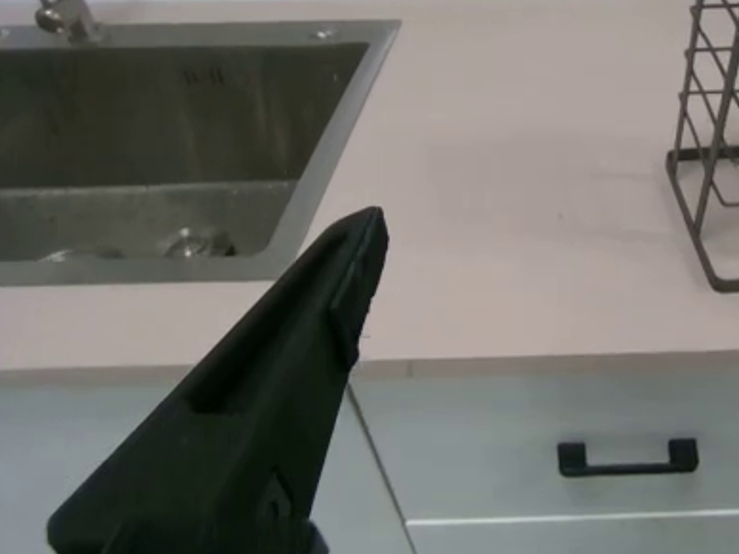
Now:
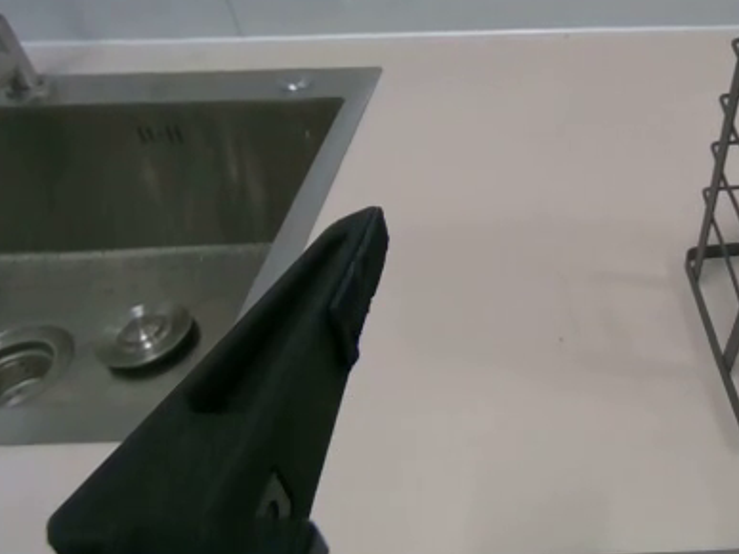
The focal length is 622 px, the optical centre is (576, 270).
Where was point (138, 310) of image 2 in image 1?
[184, 231]
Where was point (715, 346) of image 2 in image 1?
[687, 218]
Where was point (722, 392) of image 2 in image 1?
[692, 249]
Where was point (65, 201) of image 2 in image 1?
[115, 138]
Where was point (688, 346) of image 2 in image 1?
[666, 221]
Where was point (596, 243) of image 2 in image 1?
[590, 149]
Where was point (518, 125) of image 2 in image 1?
[522, 63]
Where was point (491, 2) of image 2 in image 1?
out of view
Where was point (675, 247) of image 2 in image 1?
[655, 150]
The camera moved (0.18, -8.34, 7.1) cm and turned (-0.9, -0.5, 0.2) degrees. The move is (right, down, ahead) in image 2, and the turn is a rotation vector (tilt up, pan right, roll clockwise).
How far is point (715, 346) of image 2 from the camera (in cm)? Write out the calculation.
Same point in image 1: (687, 218)
Lens distortion: small
Corrected for the turn = (687, 218) rotated by (0.9, 0.5, -0.2) degrees = (693, 208)
Parallax in y = 208 - 346 = -138 px
Pixels from centre = 208 - 270 = -62 px
Depth = (focal length * move down - pixels from centre * move ahead) / parallax = (622 * (-8.34) - (-62) * 7.1) / (-138) = (-5187.48 - (-440.2)) / (-138) = -4747.28 / (-138) = 34.4 cm
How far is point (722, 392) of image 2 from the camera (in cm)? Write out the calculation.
Same point in image 1: (692, 249)
Lens distortion: small
Corrected for the turn = (692, 249) rotated by (0.9, 0.5, -0.2) degrees = (698, 239)
Parallax in y = 239 - 392 = -153 px
Pixels from centre = 239 - 270 = -31 px
Depth = (focal length * move down - pixels from centre * move ahead) / parallax = (622 * (-8.34) - (-31) * 7.1) / (-153) = (-5187.48 - (-220.1)) / (-153) = -4967.38 / (-153) = 32.5 cm
